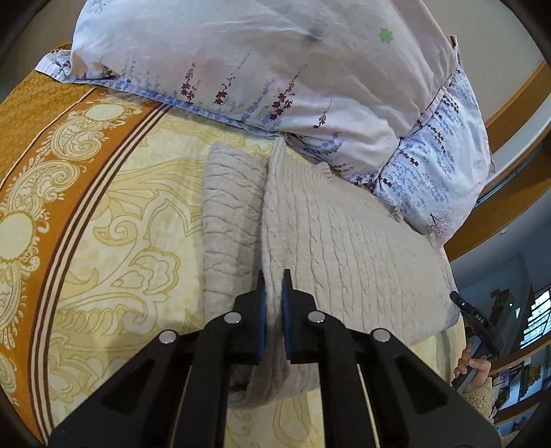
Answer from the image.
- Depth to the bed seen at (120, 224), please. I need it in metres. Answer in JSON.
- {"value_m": 0.113}
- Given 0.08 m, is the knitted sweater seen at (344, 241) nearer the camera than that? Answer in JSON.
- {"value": false}
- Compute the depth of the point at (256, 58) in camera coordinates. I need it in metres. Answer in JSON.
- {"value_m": 0.154}
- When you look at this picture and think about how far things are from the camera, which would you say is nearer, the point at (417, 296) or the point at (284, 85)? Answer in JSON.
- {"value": "point at (284, 85)"}
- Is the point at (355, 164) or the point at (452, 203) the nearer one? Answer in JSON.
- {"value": "point at (355, 164)"}
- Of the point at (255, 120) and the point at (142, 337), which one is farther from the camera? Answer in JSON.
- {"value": "point at (255, 120)"}
